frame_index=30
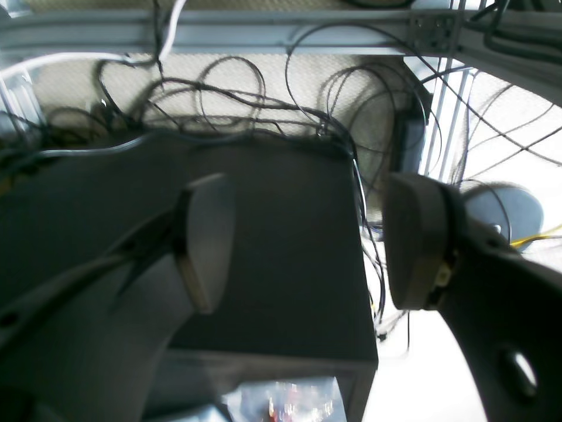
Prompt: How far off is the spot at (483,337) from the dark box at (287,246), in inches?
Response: 11.1 in

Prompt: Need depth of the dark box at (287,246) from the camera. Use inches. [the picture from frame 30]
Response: 13.8 in

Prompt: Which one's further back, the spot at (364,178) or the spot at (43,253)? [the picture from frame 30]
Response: The spot at (364,178)

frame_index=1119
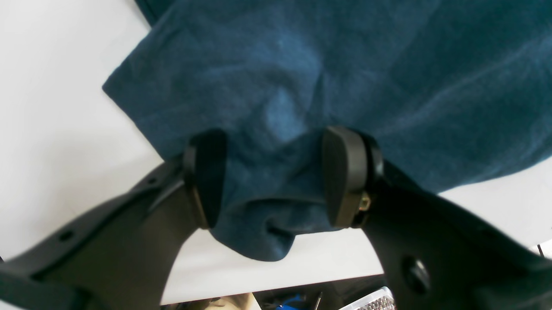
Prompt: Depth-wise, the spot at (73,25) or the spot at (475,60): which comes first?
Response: The spot at (475,60)

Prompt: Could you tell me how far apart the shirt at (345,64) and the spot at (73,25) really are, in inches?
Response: 5.8 in

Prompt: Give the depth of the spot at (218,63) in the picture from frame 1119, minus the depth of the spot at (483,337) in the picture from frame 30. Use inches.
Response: 1.7 in

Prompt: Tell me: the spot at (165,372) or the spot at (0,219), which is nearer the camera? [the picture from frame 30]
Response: The spot at (165,372)

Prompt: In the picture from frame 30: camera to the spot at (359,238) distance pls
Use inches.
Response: 14.2 in

